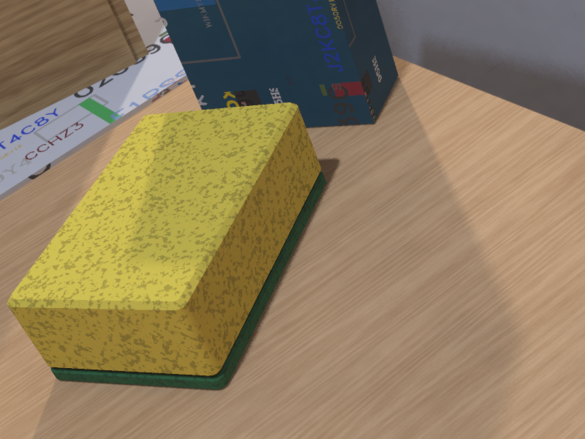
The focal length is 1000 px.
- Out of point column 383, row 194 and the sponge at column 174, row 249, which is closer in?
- the sponge at column 174, row 249
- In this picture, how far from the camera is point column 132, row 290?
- roughly 330 millimetres
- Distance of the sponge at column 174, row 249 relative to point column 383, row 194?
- roughly 97 millimetres
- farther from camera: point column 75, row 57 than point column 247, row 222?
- yes
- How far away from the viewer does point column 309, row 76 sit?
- roughly 434 millimetres
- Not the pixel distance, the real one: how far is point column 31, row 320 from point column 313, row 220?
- roughly 116 millimetres
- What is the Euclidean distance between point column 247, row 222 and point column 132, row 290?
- roughly 50 millimetres
